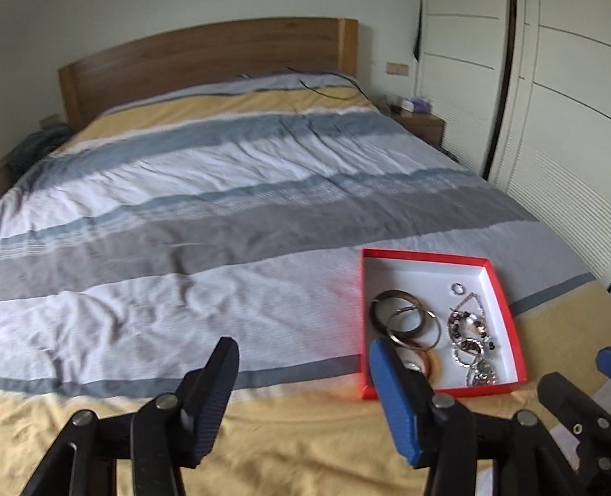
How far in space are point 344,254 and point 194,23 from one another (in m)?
1.70

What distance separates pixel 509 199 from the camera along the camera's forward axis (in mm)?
628

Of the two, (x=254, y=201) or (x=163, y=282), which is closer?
(x=163, y=282)

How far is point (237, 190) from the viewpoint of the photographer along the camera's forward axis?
0.64 m

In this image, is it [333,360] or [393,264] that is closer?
[333,360]

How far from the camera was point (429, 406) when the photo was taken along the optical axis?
0.231 ft

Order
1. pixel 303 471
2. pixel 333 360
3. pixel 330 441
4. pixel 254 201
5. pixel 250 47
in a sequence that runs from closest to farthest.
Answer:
1. pixel 303 471
2. pixel 330 441
3. pixel 333 360
4. pixel 254 201
5. pixel 250 47

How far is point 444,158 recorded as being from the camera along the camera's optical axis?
0.84 meters

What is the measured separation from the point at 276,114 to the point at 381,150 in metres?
0.56

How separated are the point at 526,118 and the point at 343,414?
1491mm

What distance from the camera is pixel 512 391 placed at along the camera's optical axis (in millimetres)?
268

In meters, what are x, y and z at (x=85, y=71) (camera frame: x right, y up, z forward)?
(-1.322, 1.099, 1.210)

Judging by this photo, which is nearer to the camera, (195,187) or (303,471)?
(303,471)

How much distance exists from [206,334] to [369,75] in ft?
6.45

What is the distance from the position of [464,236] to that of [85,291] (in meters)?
0.67

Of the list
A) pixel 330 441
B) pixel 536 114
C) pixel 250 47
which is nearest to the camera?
pixel 330 441

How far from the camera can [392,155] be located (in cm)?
82.7

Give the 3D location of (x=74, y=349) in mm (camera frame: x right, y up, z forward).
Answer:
(-329, -138, 314)

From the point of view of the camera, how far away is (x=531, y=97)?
3.168 feet

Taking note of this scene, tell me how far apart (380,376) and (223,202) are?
557mm

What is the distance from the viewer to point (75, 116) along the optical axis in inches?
53.02

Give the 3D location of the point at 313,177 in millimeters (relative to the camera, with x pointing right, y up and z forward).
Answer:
(18, 163, 682)

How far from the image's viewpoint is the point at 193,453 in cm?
5.9
